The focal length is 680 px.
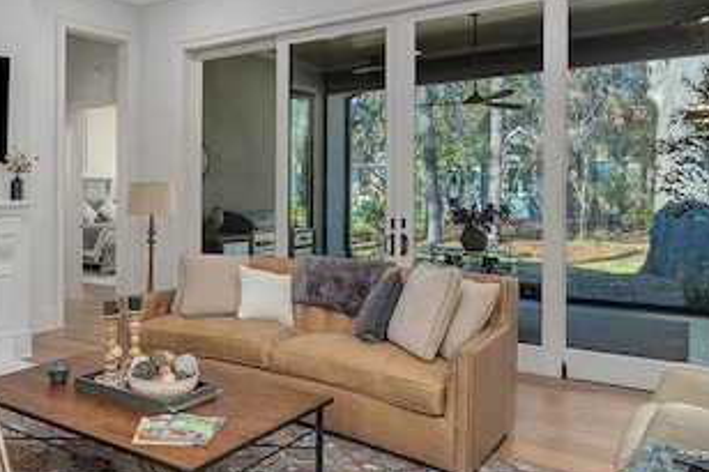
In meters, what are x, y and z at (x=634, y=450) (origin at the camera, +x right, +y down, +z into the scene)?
(0.87, 0.69, 2.47)

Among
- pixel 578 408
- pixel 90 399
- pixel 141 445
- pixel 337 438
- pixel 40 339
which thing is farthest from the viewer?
pixel 40 339

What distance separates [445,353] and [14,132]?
3.26m

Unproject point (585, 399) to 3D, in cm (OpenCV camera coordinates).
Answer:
(129, 95, 439)

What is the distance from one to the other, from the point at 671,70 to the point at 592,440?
2.33m

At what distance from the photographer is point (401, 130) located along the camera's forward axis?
5.13m

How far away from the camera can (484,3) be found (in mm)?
4816

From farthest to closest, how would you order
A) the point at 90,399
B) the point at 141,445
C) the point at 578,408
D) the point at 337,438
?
the point at 578,408, the point at 337,438, the point at 90,399, the point at 141,445

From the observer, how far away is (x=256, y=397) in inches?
112

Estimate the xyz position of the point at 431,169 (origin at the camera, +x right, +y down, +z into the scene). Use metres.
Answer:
(0.51, -0.48, 5.10)

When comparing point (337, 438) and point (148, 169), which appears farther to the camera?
point (148, 169)

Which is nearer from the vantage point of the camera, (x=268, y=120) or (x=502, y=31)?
(x=502, y=31)

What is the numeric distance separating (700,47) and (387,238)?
86.5 inches

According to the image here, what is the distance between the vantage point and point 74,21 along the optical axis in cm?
550

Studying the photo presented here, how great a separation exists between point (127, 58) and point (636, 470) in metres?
5.49

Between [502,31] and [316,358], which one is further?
[502,31]

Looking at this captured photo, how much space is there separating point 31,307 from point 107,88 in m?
2.83

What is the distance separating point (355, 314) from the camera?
12.7ft

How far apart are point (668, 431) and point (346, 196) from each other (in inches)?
131

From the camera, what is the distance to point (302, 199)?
18.6 ft

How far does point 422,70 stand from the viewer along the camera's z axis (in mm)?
5102

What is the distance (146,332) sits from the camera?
391 centimetres

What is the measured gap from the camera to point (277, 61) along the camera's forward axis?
567 centimetres
